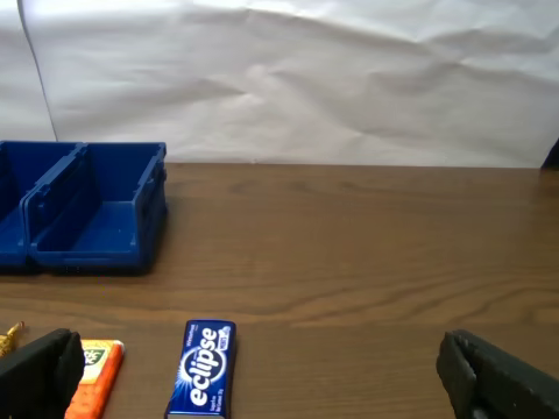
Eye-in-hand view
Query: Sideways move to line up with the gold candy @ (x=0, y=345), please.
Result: 20.2 centimetres to the left
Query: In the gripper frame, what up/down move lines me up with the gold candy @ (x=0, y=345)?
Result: 14.9 centimetres down
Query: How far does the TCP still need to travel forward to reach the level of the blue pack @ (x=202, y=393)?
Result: 8.6 centimetres
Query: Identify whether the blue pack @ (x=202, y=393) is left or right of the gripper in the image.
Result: Left
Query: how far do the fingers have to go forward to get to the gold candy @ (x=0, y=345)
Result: 12.7 centimetres
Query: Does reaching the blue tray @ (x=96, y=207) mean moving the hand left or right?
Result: Left
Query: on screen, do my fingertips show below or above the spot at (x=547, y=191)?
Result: Below
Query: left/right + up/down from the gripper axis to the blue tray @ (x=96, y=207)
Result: 21.6 centimetres to the left, then 14.3 centimetres down
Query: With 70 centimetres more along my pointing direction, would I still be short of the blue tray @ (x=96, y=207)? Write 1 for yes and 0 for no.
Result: 0
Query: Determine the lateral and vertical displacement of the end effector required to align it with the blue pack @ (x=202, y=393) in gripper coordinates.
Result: 4.3 centimetres to the left, then 14.5 centimetres down
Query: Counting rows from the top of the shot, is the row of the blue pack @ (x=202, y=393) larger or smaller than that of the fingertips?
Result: Larger
